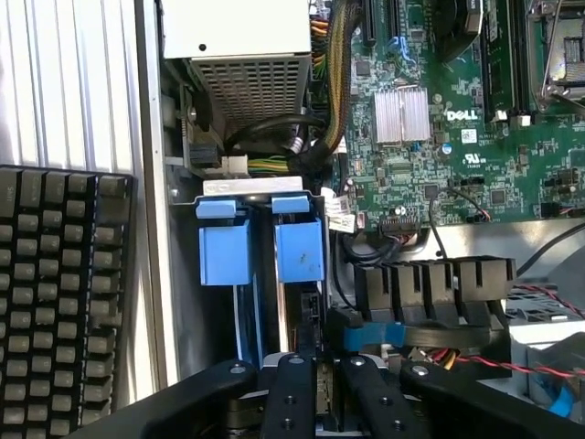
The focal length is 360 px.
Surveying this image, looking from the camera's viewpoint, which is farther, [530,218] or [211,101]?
[530,218]

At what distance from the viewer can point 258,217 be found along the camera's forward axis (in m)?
0.186

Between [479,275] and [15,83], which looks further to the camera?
[15,83]

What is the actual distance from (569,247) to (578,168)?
2.73 inches

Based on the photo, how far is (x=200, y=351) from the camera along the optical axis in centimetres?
20.3

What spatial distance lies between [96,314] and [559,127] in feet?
1.373

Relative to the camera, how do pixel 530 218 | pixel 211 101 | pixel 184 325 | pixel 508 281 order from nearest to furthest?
pixel 184 325
pixel 211 101
pixel 508 281
pixel 530 218

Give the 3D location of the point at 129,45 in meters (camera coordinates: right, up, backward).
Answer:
(-0.146, 0.160, -0.319)

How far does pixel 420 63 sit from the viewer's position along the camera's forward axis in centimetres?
30.3

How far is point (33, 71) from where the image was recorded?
31.5cm

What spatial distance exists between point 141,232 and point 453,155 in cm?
28.1

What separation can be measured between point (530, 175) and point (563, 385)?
18.7 centimetres

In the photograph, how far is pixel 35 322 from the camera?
0.937 feet

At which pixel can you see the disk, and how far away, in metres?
(306, 305), 0.170 metres

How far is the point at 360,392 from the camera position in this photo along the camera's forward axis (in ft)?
0.292

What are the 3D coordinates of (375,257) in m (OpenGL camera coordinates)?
(0.067, -0.027, -0.291)

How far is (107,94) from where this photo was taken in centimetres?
31.9

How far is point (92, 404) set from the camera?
286 mm
